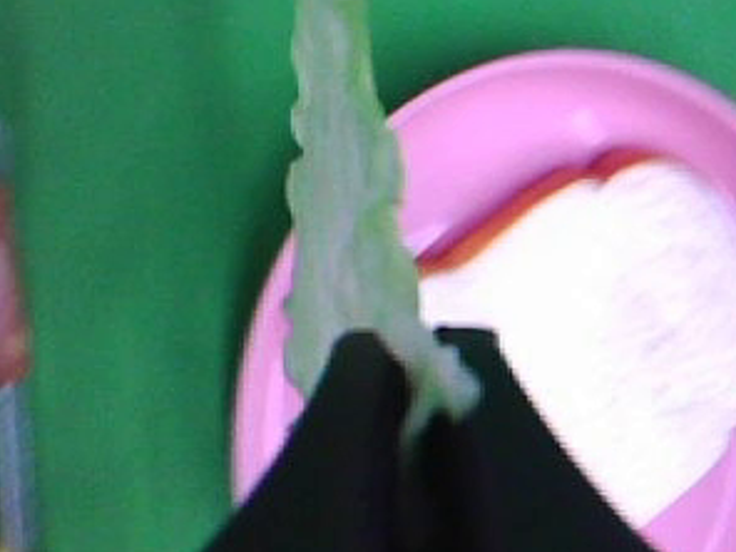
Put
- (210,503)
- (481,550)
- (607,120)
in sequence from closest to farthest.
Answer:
(481,550) < (210,503) < (607,120)

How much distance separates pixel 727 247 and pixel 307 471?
0.321m

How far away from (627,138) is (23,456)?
20.3 centimetres

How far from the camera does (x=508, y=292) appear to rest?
0.361 metres

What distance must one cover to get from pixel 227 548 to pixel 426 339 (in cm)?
3.5

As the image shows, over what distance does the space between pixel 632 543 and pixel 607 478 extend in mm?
300

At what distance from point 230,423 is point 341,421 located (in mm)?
266

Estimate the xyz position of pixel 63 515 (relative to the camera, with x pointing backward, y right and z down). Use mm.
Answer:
(-346, -81, 63)

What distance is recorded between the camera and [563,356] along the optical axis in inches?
14.48

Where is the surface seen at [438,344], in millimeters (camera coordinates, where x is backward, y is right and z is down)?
(-113, 6, 6)

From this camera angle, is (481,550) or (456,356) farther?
(456,356)

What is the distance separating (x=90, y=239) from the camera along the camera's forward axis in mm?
345

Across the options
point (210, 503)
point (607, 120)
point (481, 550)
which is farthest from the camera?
point (607, 120)

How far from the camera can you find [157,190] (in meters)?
0.351

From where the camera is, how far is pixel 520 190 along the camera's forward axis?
1.255ft

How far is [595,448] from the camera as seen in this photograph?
373 millimetres

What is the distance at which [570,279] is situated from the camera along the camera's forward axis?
0.368m

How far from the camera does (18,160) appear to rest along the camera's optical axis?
0.337 meters

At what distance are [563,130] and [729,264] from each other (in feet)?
0.223

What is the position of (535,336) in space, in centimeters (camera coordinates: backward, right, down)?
(-36.5, 4.9, 1.8)

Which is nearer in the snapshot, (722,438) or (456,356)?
(456,356)

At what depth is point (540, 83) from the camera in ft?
1.207
